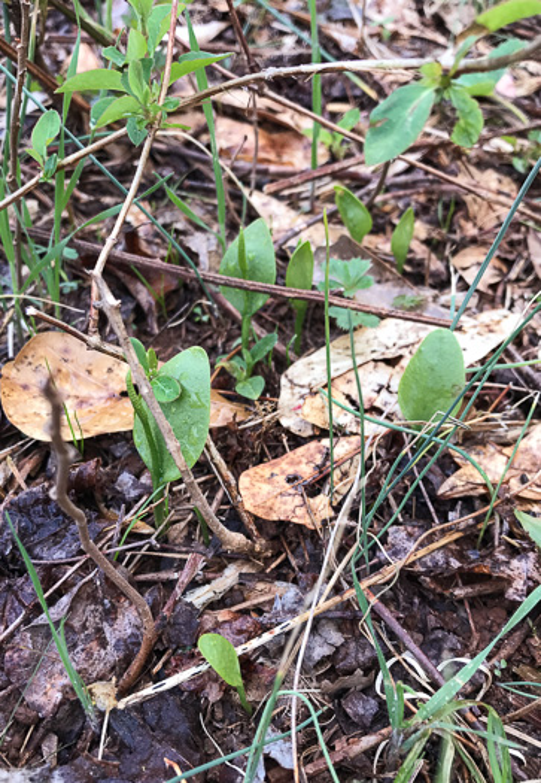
What's the depth of the thin branch at 260,287 in this frame?
(1) 36 centimetres
(2) 17 centimetres
Answer: 1
Estimate the camera's range to the small green plant at 178,409.
(1) 20 centimetres
(2) 29 centimetres
Answer: 2
depth from camera for the brown leaf fragment at 294,482
(1) 46 centimetres
(2) 33 centimetres
Answer: 2
How far does the forked twig at 85,537 lie from the point of view of this shot?
(1) 90 centimetres
(2) 13 centimetres
(3) 25 centimetres
(4) 47 centimetres
Answer: 3
Of the thin green stem at 152,448 and the dry brown leaf at 377,373, which has the smaller depth?
(1) the thin green stem
(2) the dry brown leaf
Answer: 1
From the camera, how far is point 301,94?
(1) 24 centimetres
(2) 12 centimetres
(3) 49 centimetres
Answer: 3
